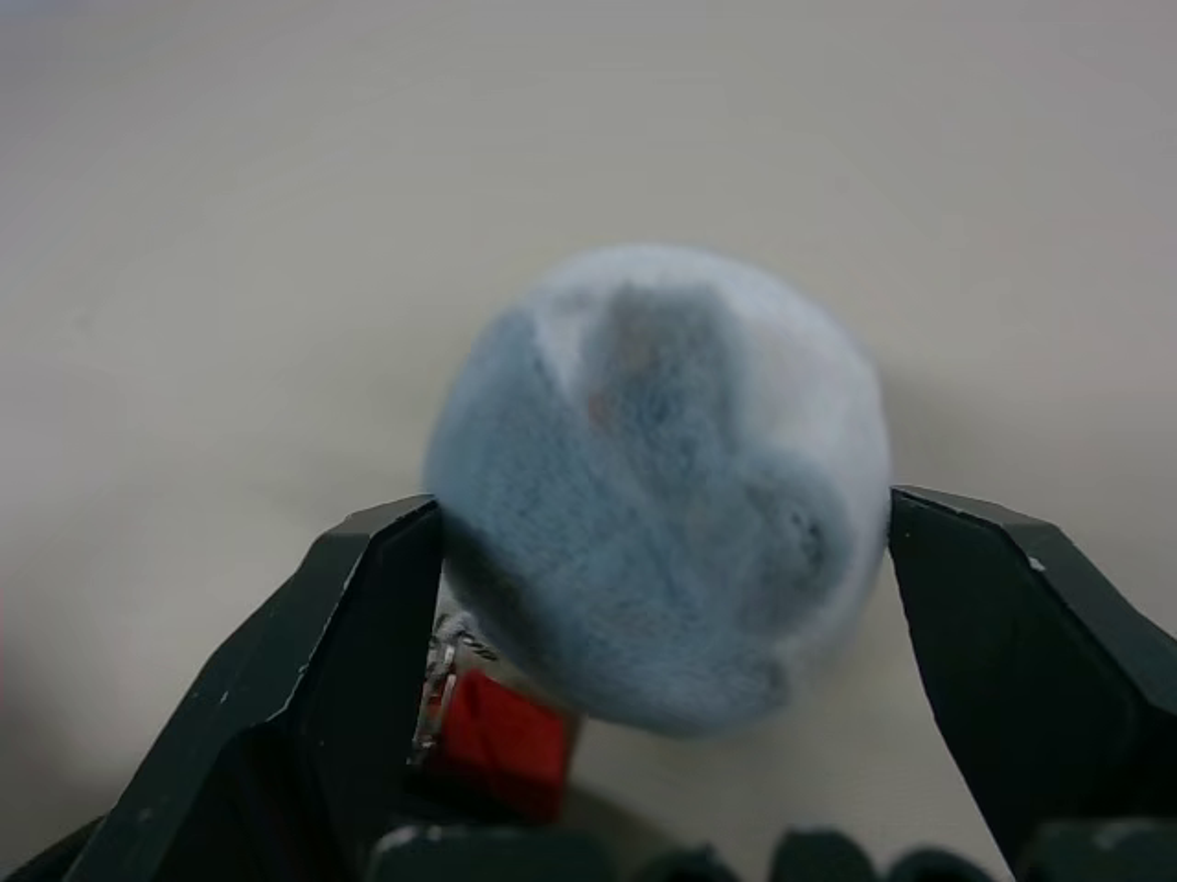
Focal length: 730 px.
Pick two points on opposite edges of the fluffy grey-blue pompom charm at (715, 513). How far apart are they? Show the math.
Real size ≈ 6.1 cm
Edge pixels: (455, 383), (869, 590)
Size in the image = √((869 - 455)² + (590 - 383)²) = 463 px
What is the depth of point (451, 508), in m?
0.093
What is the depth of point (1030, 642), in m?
0.069
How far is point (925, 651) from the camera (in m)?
0.083
